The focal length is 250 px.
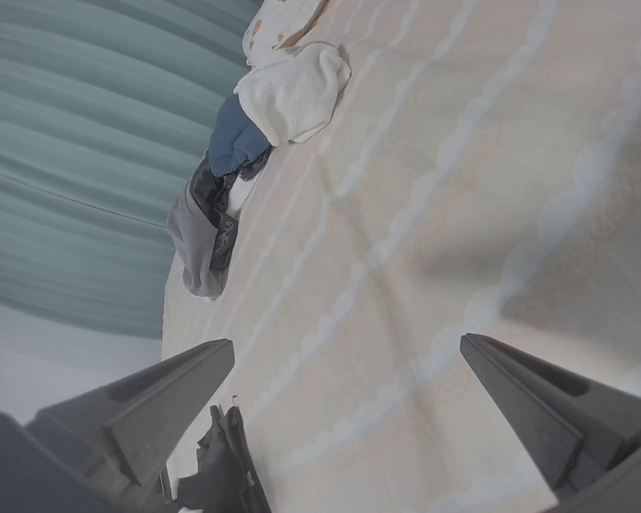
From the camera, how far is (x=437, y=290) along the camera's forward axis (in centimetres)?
13.4

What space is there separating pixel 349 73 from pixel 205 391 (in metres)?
0.32

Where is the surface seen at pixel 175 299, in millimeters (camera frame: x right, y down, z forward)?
(-643, 205, 1041)

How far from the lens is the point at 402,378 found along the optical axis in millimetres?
143

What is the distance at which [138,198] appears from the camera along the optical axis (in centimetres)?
142.5

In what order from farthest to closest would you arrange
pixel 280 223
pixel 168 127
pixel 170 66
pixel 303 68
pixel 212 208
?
pixel 168 127, pixel 170 66, pixel 212 208, pixel 280 223, pixel 303 68

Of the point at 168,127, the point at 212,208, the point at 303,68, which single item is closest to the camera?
the point at 303,68

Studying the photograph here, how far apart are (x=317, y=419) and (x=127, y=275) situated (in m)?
2.25

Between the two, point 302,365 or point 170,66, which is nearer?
point 302,365

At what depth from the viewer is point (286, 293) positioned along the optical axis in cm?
27.3

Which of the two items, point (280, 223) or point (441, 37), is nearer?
point (441, 37)

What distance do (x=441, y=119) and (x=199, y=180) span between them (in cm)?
43.0

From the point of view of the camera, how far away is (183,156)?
1362 mm

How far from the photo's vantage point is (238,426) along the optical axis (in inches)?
12.39

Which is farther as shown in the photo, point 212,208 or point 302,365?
point 212,208

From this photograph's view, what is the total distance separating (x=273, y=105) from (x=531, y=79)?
249 mm

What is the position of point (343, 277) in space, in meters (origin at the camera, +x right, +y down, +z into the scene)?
(0.018, 0.017, 0.202)

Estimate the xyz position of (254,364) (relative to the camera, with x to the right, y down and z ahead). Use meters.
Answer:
(-0.085, 0.139, 0.310)

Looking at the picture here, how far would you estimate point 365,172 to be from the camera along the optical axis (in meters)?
0.20

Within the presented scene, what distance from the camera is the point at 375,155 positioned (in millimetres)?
192

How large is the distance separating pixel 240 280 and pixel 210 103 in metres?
1.32

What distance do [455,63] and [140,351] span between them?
3.21m

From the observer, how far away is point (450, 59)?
138mm
